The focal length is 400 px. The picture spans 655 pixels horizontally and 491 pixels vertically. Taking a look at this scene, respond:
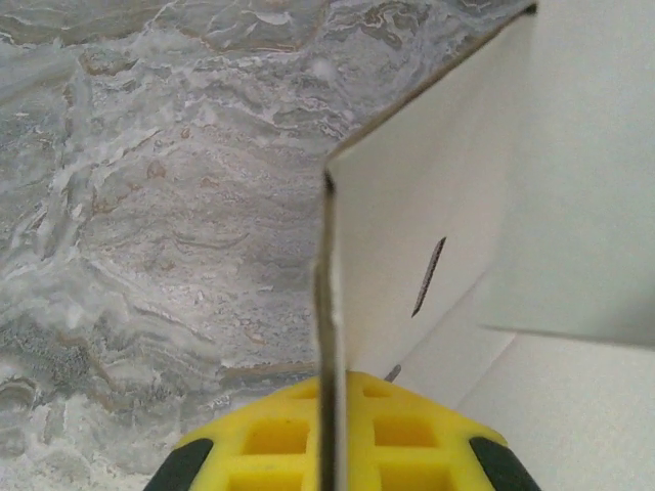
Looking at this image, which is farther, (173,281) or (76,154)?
(76,154)

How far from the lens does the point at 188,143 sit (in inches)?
11.32

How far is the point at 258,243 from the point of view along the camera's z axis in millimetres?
254

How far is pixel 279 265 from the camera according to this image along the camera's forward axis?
0.25 m

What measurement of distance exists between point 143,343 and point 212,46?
232 mm

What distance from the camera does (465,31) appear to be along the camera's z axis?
0.963 ft

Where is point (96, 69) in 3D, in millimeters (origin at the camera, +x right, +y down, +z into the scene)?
(-193, -145, 326)

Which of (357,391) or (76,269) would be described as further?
(76,269)

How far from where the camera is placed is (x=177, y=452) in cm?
6.1

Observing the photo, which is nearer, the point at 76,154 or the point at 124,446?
the point at 124,446

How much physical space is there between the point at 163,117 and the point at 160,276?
0.13 m

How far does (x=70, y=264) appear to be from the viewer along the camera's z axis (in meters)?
0.27

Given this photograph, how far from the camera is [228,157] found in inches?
11.00

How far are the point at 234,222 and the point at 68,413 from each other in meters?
0.15

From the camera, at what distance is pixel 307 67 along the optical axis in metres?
0.30

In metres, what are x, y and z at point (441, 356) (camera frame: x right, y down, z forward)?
(0.057, 0.057, 0.209)

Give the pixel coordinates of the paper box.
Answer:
(430,235)

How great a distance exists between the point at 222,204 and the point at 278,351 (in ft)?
0.34
